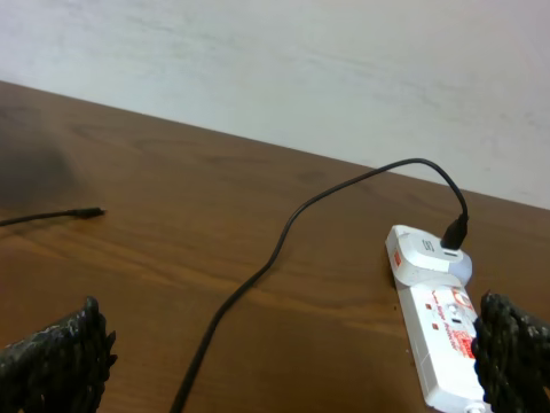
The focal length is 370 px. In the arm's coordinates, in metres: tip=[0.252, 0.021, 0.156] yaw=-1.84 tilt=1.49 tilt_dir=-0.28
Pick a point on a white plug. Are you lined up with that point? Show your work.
White plug: pixel (432, 269)
Where the gripper would land, going straight down: below the image
Gap right in the image ≈ 0.156 m
Gap up in the image ≈ 0.203 m
Image right, in the arm's axes = (cos(yaw), sin(yaw)) = (cos(-1.84), sin(-1.84)) = (-0.266, -0.964)
Image up, in the arm's axes = (-sin(yaw), cos(yaw)) = (0.964, -0.266)
Move = gap right * image right + gap up * image up = 0.156 * (-0.266, -0.964) + 0.203 * (0.964, -0.266) = (0.154, -0.204) m
Target = tip + move = (0.252, 0.021) + (0.154, -0.204) = (0.406, -0.183) m
Distance to move = sqrt(0.154^2 + (-0.204)^2) = 0.256 m
Lined up (within 0.02 m)? 0.256 >= 0.02, so no
